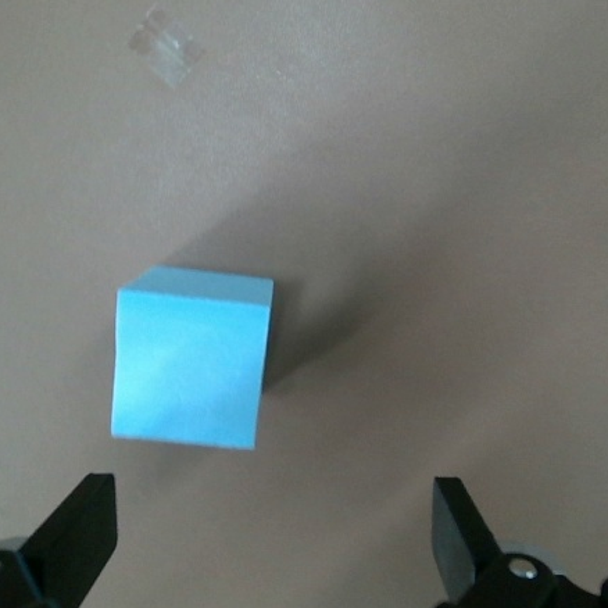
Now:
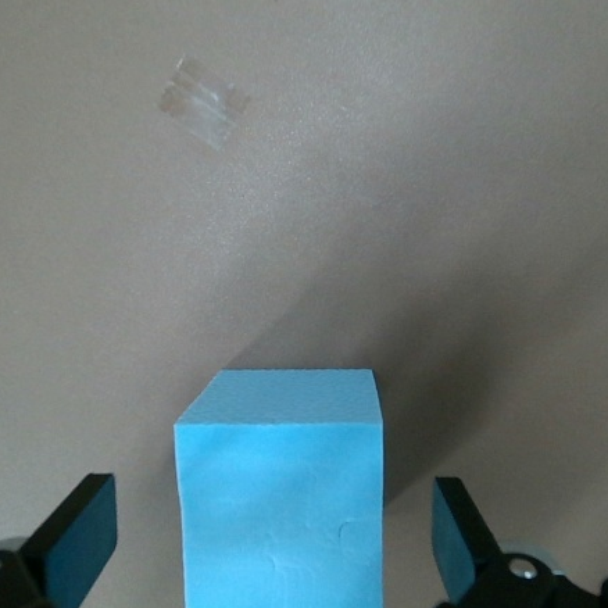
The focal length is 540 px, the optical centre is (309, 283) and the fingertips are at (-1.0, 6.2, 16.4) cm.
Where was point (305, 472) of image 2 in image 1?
[210, 336]
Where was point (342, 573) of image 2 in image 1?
[228, 412]
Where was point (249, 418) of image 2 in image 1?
[173, 291]
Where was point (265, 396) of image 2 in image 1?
[188, 283]
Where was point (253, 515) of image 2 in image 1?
[169, 363]
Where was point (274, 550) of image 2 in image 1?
[181, 390]
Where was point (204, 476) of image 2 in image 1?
[136, 332]
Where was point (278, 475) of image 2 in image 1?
[190, 336]
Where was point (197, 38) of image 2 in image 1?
out of view
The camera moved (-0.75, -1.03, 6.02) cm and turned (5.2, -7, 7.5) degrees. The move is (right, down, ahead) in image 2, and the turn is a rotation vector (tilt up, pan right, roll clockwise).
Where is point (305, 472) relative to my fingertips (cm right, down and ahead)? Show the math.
Same point in image 1: (210, 336)
Lens distortion: small
Without the rotation = (210, 336) rotated by (-5.2, 7, -7.5) degrees = (287, 393)
Shift in y = 393 − 472 = -79 px
Pixels from centre = 393 − 283 = 110 px
Depth = (focal length × move down − pixels from centre × move ahead) ÷ shift = (540 × (-1.03) − 110 × 6.02) ÷ (-79) = (-556.2 − 662.2) ÷ (-79) = -1218.4 ÷ (-79) = 15.4 cm
Right of the camera = (x − centre x) × depth ÷ focal length = (305 − 309) × 15.4 ÷ 540 = -0.1 cm
Down from the camera = (y − centre y) × depth ÷ focal length = (472 − 283) × 15.4 ÷ 540 = 5.4 cm
Offset = (right, down, depth) − fingertips = (-0.1, 5.4, 15.4) − (-1.0, 6.2, 16.4) = (0.9, -0.8, -1.0) cm
If I closed now, would that point be between the fingertips? yes
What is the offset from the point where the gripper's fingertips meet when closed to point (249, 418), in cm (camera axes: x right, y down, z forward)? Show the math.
Same point in image 1: (173, 291)
Lens distortion: small
Without the rotation = (173, 291) rotated by (-5.2, 7, -7.5) degrees = (246, 353)
Shift in y = 353 − 418 = -65 px
Pixels from centre = 353 − 283 = 70 px
Depth = (focal length × move down − pixels from centre × move ahead) ÷ shift = (540 × (-1.03) − 70 × 6.02) ÷ (-65) = (-556.2 − 421.4) ÷ (-65) = -977.6 ÷ (-65) = 15.0 cm
Right of the camera = (x − centre x) × depth ÷ focal length = (249 − 309) × 15.0 ÷ 540 = -1.7 cm
Down from the camera = (y − centre y) × depth ÷ focal length = (418 − 283) × 15.0 ÷ 540 = 3.8 cm
Offset = (right, down, depth) − fingertips = (-1.7, 3.8, 15.0) − (-1.0, 6.2, 16.4) = (-0.7, -2.4, -1.4) cm
If I closed now, would that point be between the fingertips? no
